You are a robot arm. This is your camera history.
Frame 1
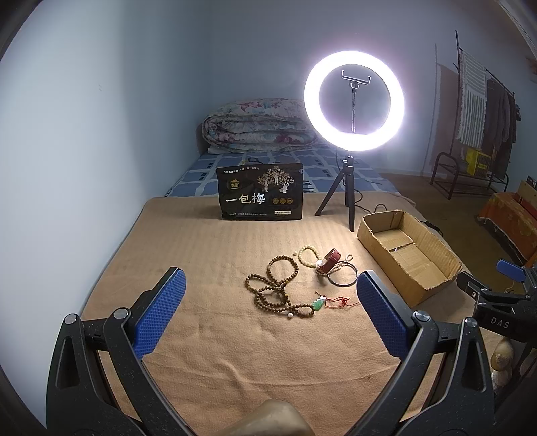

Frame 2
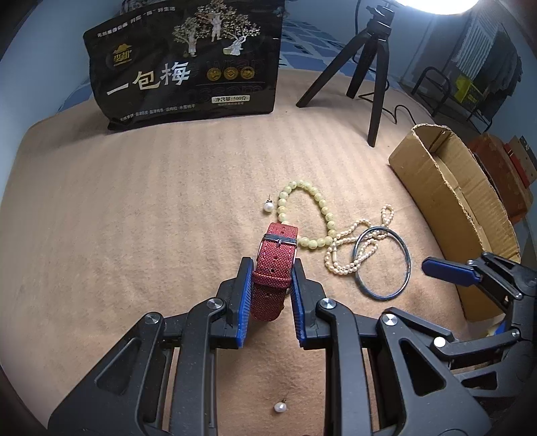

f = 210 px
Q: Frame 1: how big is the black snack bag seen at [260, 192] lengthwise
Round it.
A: Somewhere around 0.23 metres.
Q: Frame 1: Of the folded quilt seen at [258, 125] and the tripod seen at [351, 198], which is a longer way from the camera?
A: The folded quilt is deeper.
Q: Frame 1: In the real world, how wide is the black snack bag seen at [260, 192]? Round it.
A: I'd put it at 0.16 metres.
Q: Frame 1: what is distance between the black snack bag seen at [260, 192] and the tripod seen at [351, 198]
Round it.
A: roughly 0.25 metres
